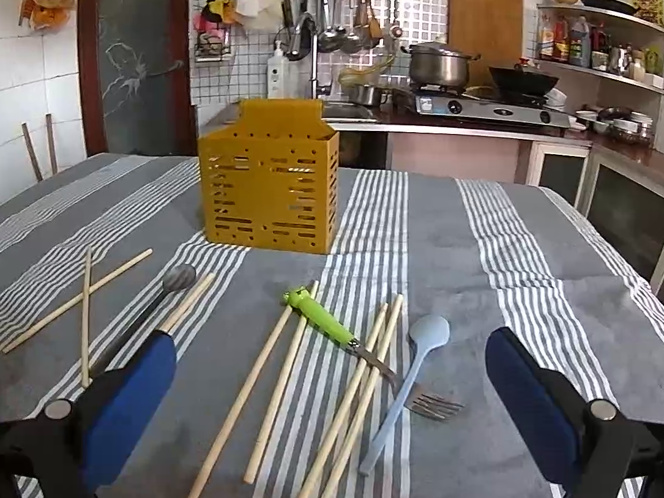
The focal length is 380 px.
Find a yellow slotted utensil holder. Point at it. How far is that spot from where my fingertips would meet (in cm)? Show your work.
Where the fingertips would meet: pixel (331, 324), depth ≈ 12.9 cm
Yellow slotted utensil holder: pixel (270, 192), depth ≈ 41.1 cm
Ahead = object depth - fingertip depth = 41.1 - 12.9 = 28.2 cm
Right of the fingertips ≈ -6.5 cm
Down from the fingertips ≈ -6.8 cm
Total distance = √(ahead² + right² + down²) = √(28.2² + (-6.5)² + (-6.8)²) = 29.7 cm
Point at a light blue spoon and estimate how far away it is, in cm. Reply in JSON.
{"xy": [410, 382], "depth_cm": 25.3}
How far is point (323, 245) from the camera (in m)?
0.424
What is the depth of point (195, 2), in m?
1.451
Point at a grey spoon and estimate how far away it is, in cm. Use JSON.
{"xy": [169, 290], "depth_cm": 34.6}
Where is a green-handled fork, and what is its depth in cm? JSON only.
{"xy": [328, 317], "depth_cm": 30.8}
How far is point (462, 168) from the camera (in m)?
1.334
